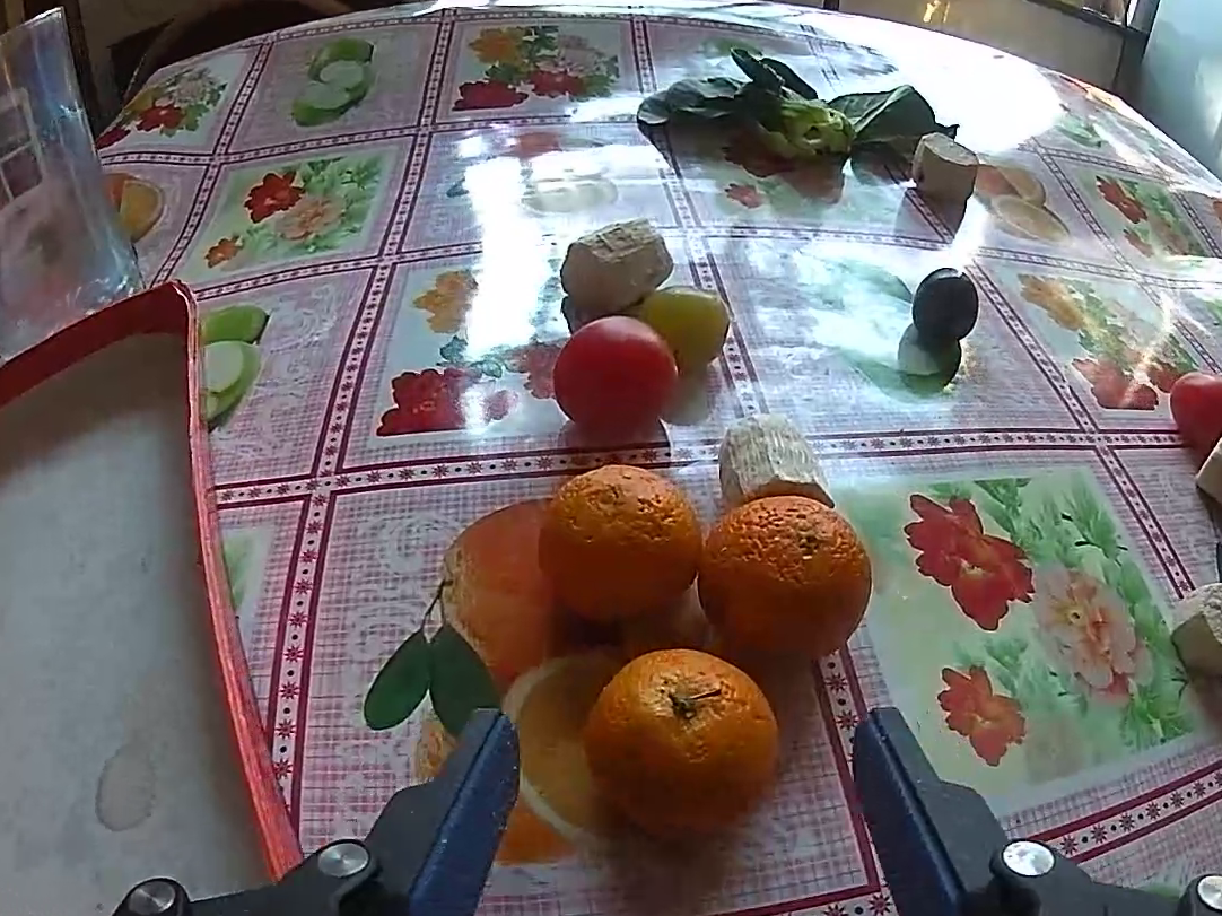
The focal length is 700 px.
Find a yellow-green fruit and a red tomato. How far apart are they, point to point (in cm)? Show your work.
Yellow-green fruit: at (690, 319), depth ≈ 19.7 cm
Red tomato: at (614, 369), depth ≈ 17.5 cm
Offset across the image ≈ 2.9 cm
Depth offset = 19.7 - 17.5 = 2.2 cm
Straight-line distance = √(offset across the image² + depth offset²) = √(2.9² + 2.2²) = 3.6 cm
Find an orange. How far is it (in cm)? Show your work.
Location: (683, 736)
Opposite edges: (615, 675), (749, 809)
Apparent size = √((749 - 615)² + (809 - 675)²) = 190 px
True size ≈ 3.3 cm
Distance = focal length · true size / apparent size = 700 · 3.3 / 190 = 12.2 cm
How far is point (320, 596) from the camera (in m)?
0.153
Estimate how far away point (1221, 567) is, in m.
0.181
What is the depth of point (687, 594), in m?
0.161
